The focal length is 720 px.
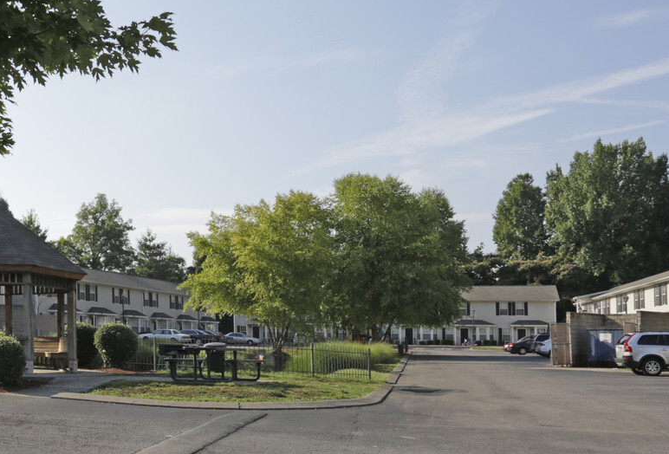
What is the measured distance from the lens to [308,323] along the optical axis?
31.5m

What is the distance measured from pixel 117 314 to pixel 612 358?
47784 mm

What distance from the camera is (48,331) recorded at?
25.1 meters

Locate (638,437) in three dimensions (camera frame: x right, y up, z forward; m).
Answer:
(4.90, -3.40, 11.38)

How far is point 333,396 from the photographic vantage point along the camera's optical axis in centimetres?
1673

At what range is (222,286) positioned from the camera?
1253 inches

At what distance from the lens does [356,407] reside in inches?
613

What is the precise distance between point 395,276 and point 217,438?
39985mm

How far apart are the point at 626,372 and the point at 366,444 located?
26117mm

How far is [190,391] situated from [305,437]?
19.9 ft

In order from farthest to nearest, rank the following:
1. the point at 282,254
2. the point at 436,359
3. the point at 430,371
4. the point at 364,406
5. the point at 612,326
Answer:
1. the point at 436,359
2. the point at 612,326
3. the point at 430,371
4. the point at 282,254
5. the point at 364,406

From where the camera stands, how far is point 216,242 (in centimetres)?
3228

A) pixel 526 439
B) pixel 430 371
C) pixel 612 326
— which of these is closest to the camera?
pixel 526 439

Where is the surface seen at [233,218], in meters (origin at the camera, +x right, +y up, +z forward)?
(-4.36, 0.34, 31.63)

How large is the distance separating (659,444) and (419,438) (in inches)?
144

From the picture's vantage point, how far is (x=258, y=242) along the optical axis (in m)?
27.7

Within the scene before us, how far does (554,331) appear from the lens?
39668mm

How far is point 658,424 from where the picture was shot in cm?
1301

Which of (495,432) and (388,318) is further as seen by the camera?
(388,318)

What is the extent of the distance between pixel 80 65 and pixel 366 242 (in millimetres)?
47945

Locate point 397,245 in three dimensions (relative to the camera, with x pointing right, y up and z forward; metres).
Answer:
(4.54, -1.36, 51.70)

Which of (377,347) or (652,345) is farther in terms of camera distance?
(377,347)

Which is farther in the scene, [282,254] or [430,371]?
[430,371]
